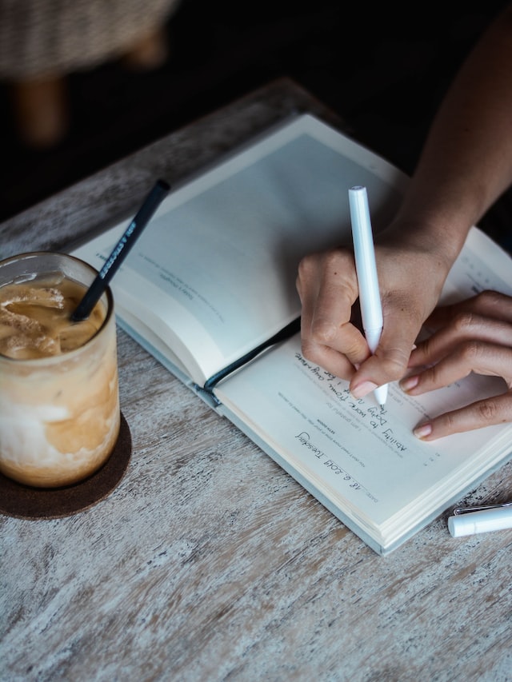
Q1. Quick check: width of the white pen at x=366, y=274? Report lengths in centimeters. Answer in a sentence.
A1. The white pen at x=366, y=274 is approximately 1.2 cm in width.

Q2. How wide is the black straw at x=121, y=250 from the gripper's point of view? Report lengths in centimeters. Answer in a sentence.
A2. In reality, the black straw at x=121, y=250 is 0.8 cm wide.

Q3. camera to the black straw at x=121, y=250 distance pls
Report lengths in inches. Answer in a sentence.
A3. The black straw at x=121, y=250 has a depth from the camera of 26.9 in.

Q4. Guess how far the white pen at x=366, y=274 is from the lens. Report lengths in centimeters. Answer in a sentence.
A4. Looking through the camera, the white pen at x=366, y=274 is about 76.1 cm away.

